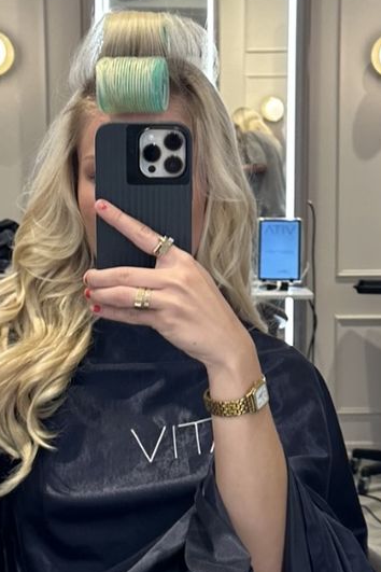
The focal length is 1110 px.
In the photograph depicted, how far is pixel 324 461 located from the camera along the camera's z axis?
131 cm

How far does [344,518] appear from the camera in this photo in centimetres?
135

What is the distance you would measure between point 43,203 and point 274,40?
307cm

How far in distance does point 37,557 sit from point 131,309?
0.42 meters

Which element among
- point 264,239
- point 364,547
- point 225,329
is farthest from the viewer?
point 264,239

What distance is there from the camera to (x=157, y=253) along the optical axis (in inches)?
42.2

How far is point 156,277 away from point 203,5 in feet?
11.4

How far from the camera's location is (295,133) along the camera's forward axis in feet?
14.2

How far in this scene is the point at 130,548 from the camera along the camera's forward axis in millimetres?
1267

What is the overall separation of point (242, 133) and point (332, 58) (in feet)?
1.51

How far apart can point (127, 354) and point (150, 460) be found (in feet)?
0.50

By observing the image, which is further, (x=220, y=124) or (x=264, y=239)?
(x=264, y=239)

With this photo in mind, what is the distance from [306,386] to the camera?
137 centimetres

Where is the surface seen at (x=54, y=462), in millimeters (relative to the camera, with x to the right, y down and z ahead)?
(-162, 210, 1306)

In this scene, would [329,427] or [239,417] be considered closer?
[239,417]

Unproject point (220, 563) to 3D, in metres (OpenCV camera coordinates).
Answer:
(0.03, 0.28, 1.10)

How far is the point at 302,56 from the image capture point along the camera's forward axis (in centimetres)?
428

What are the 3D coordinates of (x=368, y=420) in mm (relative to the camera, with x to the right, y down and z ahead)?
(725, 549, 4526)

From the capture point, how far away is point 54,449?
1303mm

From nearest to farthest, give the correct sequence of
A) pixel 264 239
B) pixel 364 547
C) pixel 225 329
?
pixel 225 329 < pixel 364 547 < pixel 264 239

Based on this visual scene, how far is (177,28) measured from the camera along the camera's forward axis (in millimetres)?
1372

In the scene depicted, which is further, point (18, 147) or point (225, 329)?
point (18, 147)

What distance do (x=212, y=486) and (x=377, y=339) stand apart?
3412 millimetres
